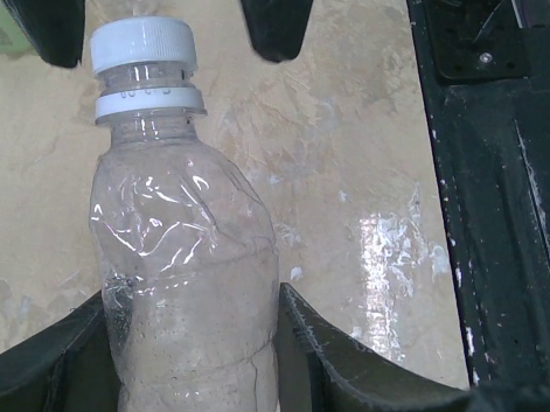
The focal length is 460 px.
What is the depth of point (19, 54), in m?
0.439
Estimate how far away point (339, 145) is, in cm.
36.2
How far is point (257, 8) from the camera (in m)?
0.094
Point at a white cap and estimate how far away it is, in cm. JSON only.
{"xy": [141, 39], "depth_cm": 11.7}
